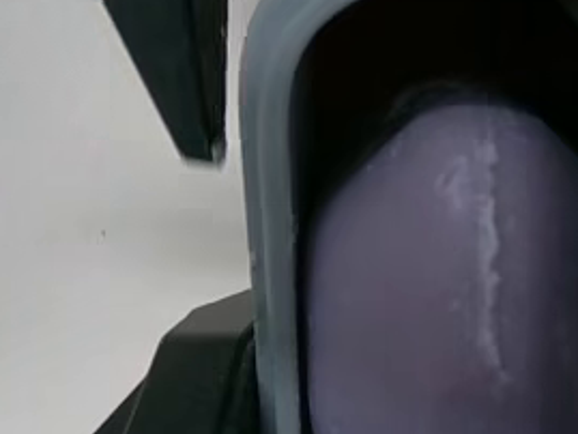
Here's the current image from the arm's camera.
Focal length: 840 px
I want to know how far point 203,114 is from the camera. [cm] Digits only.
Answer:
6.4
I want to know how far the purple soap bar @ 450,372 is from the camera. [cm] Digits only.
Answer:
5.5
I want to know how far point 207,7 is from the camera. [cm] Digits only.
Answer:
6.9
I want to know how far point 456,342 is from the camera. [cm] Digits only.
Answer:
5.5
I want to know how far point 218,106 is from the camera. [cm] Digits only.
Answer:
6.4
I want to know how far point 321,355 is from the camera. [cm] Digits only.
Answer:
6.3
